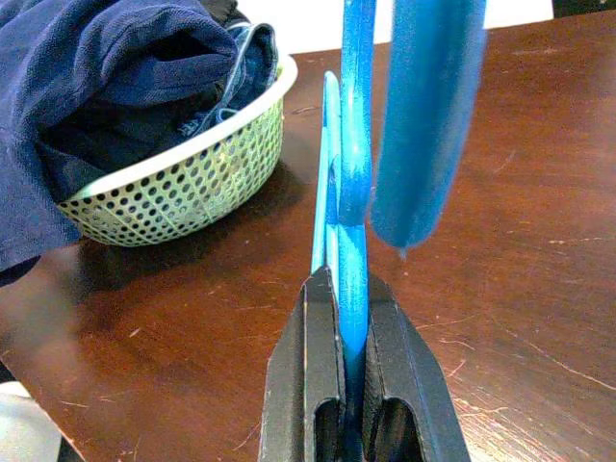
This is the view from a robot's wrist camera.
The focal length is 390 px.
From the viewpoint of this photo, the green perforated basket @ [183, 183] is 9.8 inches away.
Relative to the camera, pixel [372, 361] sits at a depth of 2.8 inches.
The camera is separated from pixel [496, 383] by 6.6 inches.
